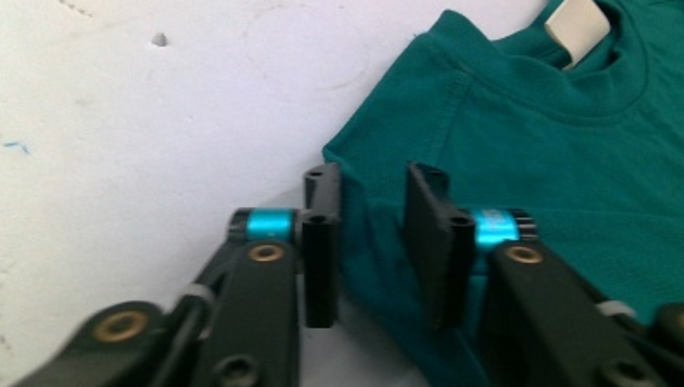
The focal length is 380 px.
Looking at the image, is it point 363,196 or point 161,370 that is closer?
point 161,370

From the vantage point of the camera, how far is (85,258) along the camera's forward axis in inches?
3.72

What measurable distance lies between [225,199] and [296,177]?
23 mm

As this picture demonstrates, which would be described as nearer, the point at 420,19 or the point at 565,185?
the point at 565,185

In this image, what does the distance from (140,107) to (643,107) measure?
0.194m

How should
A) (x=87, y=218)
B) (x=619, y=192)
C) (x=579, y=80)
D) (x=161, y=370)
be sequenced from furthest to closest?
(x=579, y=80) > (x=619, y=192) > (x=87, y=218) > (x=161, y=370)

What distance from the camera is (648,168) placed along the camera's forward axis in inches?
5.23

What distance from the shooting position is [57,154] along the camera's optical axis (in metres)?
0.107

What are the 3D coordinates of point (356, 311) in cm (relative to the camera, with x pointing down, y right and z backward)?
(2.8, 0.4, -9.0)

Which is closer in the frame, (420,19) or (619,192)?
(619,192)

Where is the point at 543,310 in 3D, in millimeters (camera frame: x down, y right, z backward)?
(18, 31, -57)

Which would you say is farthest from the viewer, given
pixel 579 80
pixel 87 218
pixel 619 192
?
pixel 579 80

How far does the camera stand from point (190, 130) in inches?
4.70

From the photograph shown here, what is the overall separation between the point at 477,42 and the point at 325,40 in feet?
0.204

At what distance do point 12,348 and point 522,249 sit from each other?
0.365 feet

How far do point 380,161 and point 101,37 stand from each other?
109 millimetres

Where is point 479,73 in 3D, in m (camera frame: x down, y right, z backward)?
(-0.046, 0.052, -0.142)

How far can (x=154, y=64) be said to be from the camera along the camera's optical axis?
0.130 meters

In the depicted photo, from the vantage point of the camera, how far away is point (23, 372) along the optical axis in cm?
8.1

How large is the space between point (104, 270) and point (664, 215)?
166 millimetres

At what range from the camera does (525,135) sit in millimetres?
128

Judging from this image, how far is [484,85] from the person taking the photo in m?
0.139

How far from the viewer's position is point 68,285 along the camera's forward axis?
0.091 meters
